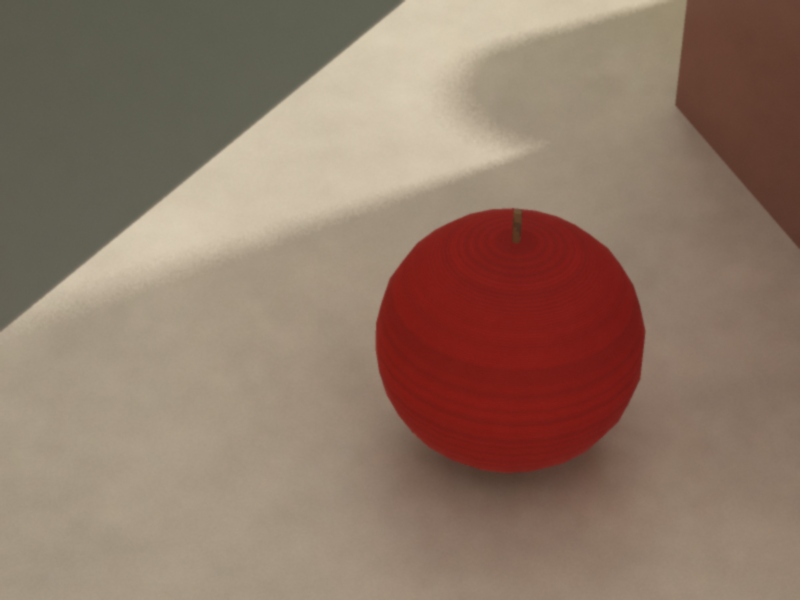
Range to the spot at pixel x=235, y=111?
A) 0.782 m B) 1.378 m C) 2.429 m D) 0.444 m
C
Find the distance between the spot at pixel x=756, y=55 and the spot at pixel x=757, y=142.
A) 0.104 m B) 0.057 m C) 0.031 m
C
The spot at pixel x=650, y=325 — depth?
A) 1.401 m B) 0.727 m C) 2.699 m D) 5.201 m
B
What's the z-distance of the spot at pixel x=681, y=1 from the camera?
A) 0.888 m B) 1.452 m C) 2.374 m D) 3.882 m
A
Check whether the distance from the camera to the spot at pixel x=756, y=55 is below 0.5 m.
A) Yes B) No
B
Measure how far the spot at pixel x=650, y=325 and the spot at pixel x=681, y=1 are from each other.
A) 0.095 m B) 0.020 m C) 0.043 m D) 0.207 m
D
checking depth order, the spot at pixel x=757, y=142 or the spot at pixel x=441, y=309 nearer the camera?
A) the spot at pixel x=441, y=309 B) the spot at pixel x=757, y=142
A
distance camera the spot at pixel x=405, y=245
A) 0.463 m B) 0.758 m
B
